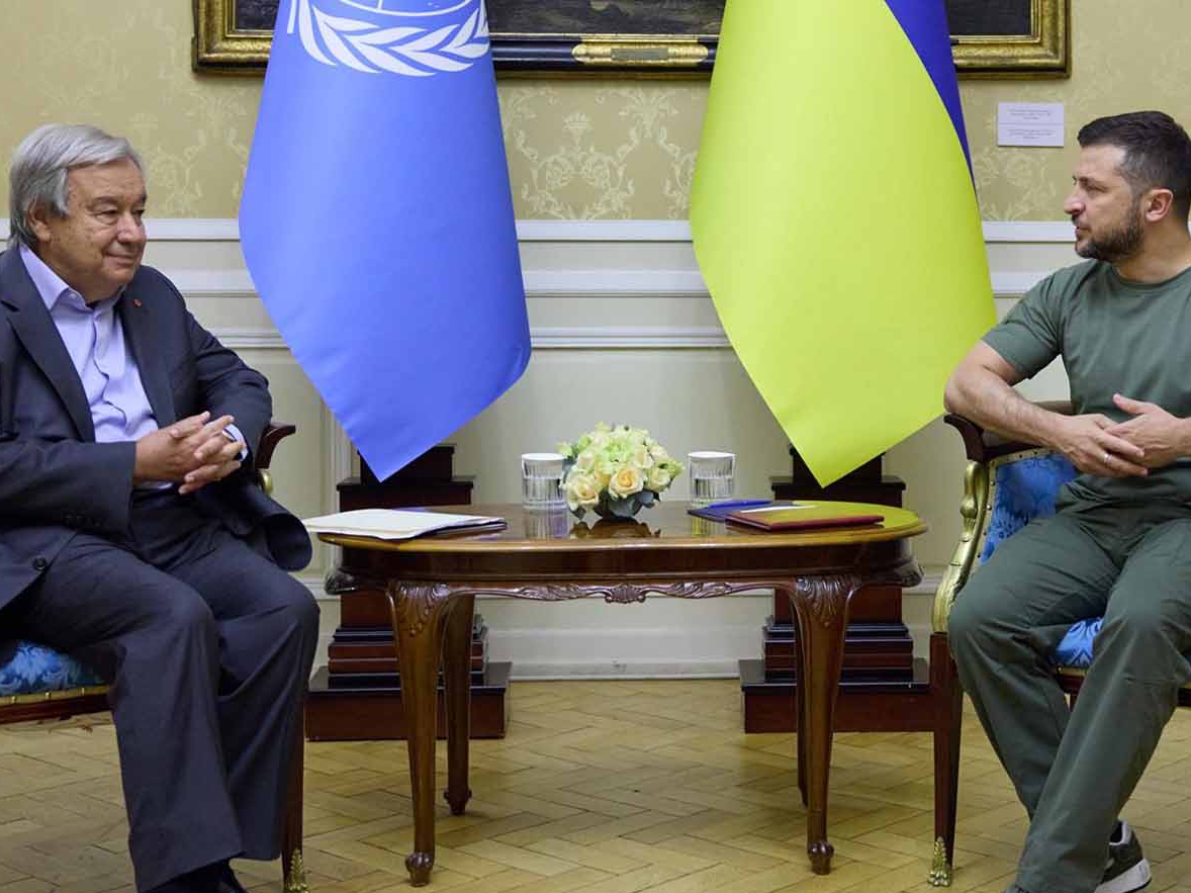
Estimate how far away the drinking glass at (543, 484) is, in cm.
314.6
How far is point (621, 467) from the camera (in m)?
3.045
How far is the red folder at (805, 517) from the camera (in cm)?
296.7
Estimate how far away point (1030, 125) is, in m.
4.574
